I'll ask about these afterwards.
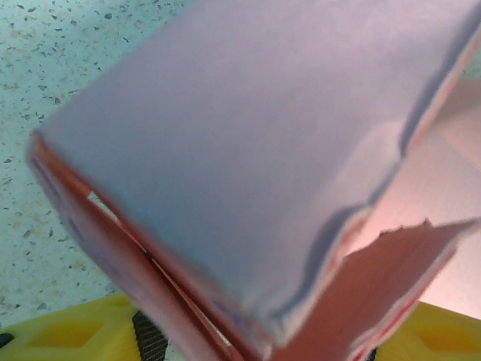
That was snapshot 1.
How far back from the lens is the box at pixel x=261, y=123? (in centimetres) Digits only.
3.6
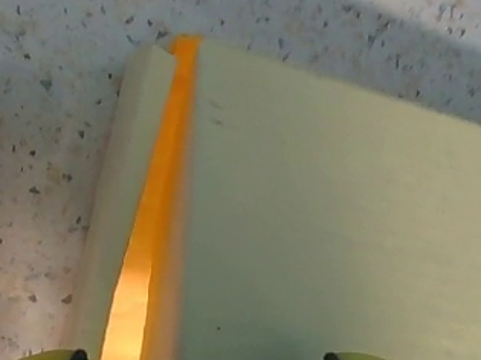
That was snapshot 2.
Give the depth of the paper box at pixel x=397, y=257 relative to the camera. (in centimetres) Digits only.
11.9
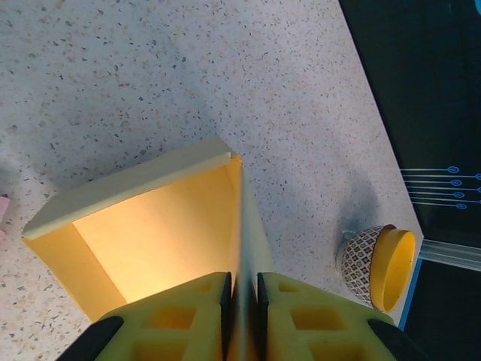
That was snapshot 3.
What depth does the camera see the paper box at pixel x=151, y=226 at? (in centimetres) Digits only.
19.0
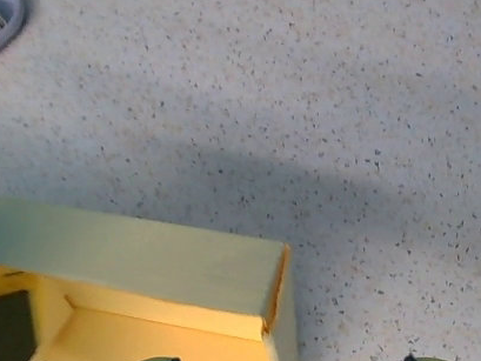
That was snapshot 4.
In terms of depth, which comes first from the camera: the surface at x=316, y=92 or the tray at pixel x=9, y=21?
surface at x=316, y=92
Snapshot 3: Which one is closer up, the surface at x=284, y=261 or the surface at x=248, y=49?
surface at x=248, y=49
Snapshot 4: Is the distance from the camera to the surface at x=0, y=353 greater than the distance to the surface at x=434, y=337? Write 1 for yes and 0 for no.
0
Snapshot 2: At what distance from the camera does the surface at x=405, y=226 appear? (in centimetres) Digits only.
12.3
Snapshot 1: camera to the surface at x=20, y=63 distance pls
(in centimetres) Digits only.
14.4
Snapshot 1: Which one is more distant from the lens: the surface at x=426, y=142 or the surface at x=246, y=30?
surface at x=426, y=142
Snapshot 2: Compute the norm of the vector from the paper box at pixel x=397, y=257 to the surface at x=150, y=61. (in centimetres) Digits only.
7.0
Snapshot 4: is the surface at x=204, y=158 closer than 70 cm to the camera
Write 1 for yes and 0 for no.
1
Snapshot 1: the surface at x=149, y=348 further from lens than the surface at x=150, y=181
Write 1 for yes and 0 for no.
1
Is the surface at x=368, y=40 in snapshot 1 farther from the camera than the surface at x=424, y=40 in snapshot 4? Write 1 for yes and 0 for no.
0
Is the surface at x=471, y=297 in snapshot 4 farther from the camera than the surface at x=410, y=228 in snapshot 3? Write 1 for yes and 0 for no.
0
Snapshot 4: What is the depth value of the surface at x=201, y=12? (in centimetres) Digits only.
40.3
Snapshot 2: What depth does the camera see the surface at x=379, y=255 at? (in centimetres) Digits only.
11.7
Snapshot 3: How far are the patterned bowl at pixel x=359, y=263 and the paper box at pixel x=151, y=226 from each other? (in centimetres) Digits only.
28.4
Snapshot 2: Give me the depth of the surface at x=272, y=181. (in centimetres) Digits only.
11.1
